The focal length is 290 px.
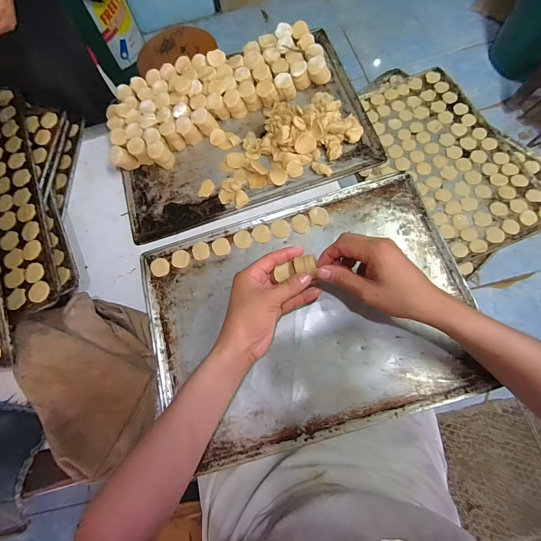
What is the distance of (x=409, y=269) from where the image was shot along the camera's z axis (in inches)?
12.13

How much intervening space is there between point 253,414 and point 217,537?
0.776ft

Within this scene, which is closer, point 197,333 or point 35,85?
point 197,333

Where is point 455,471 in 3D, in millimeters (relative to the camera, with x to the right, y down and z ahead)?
(637, 691, 987)

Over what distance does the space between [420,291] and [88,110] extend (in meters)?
0.76

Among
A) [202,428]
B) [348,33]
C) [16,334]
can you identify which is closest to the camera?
[202,428]

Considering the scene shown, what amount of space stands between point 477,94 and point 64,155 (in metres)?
1.84

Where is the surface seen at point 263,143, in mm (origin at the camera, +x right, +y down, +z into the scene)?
(-12, -222, 504)

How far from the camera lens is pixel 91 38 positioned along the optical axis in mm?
1351

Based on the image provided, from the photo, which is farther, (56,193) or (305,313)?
(56,193)

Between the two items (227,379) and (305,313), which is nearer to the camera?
(227,379)

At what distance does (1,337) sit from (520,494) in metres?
1.50

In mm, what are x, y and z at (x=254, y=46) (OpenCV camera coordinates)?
(-30, -418, 538)

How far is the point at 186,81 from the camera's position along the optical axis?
52.0 centimetres

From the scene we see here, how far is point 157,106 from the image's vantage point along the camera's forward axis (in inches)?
20.49

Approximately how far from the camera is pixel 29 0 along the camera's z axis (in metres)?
0.51

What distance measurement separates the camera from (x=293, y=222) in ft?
1.52

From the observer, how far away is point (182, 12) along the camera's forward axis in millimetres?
1787

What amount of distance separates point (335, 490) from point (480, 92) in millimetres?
1870

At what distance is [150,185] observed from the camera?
1.724 feet

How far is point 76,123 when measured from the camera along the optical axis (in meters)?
0.57

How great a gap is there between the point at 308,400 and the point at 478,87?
1846 millimetres

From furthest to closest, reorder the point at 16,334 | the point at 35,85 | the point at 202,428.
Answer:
the point at 35,85 > the point at 16,334 > the point at 202,428
